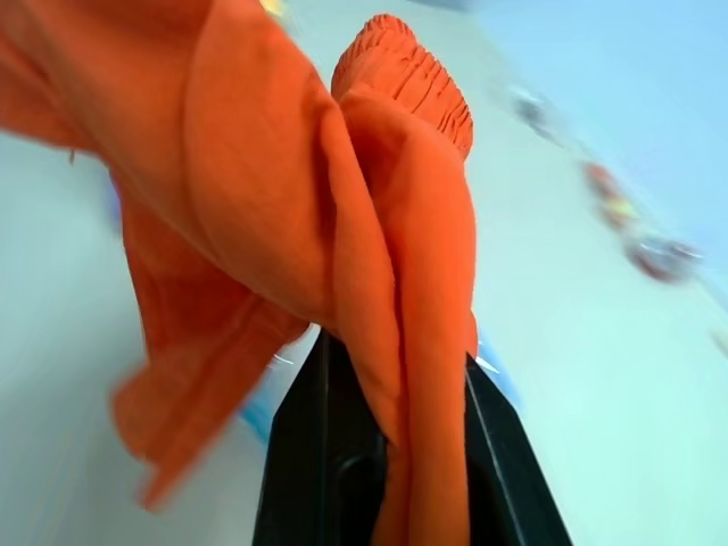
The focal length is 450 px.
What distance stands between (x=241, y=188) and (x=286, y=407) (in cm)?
3.2

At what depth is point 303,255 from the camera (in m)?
0.066

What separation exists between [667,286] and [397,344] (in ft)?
2.017

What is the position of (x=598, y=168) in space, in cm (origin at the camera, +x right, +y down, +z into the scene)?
(37.1, -16.0, 68.2)

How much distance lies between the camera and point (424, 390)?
0.058 m

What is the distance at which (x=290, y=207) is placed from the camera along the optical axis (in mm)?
66

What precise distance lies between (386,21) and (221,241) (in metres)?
0.100

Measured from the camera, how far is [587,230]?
0.565m

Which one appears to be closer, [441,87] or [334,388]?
[334,388]

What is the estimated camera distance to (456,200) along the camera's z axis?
0.209 ft

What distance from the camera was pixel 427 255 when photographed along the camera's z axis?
0.197ft

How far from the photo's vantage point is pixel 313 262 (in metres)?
0.066

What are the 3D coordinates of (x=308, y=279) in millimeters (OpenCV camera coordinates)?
(-7, 1, 66)

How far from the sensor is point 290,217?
0.066m

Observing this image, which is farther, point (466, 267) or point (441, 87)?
point (441, 87)

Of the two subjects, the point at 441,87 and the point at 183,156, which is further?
the point at 441,87

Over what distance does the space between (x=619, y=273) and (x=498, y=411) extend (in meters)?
0.551

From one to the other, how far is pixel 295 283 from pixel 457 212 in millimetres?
25

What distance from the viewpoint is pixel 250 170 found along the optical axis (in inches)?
2.57

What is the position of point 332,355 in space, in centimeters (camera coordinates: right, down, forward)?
(-0.3, 1.2, 6.3)

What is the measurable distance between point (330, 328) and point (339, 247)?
0.012 metres
